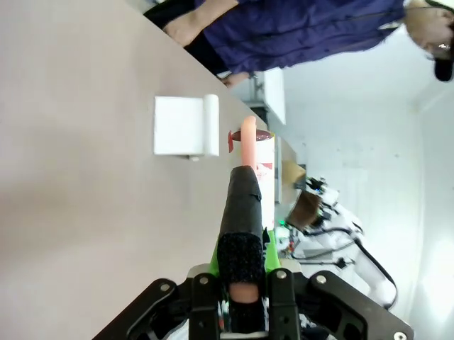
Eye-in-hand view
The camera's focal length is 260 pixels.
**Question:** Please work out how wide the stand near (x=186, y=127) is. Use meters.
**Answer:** Around 0.114 meters.

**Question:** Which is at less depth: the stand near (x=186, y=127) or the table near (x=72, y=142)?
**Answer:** The table.

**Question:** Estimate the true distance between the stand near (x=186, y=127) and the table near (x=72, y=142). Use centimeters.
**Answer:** Around 21.1 centimeters.

